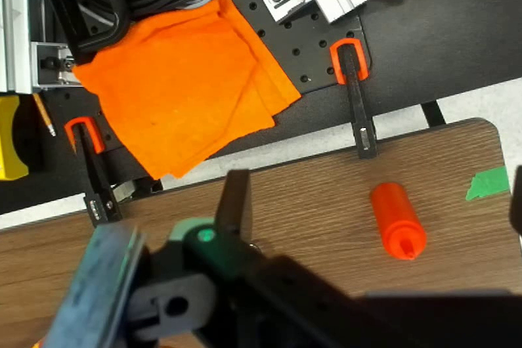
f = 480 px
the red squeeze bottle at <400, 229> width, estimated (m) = 0.034
